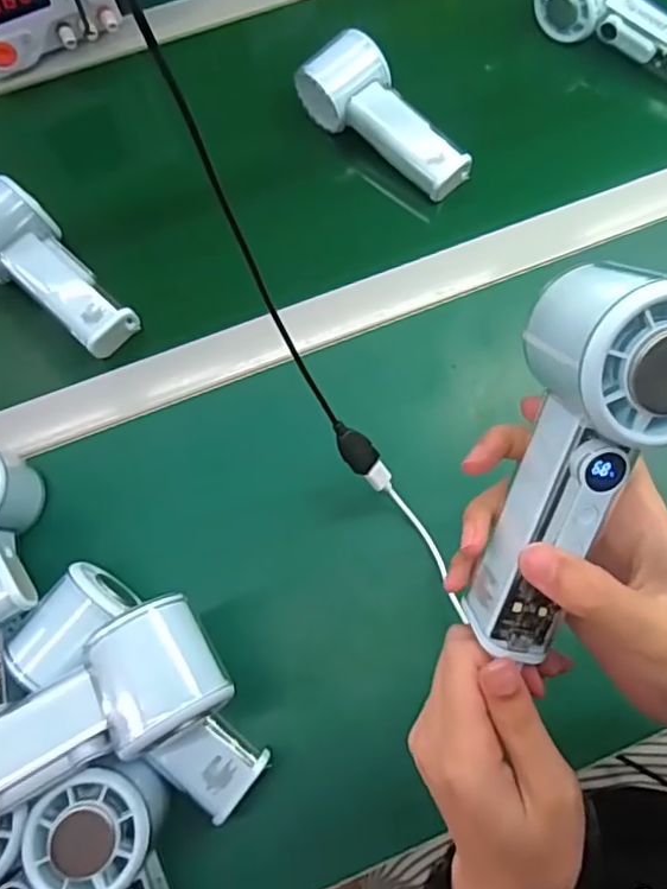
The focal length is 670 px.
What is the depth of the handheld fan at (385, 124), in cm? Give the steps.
Edge pixels: (318, 51), (443, 199)
Actual size ≈ 14.9 cm
Size in the image = √((443 − 318)² + (199 − 51)²) = 194 px
Depth = focal length × actual size / size in the image = 670 × 14.9 / 194 = 51.5 cm
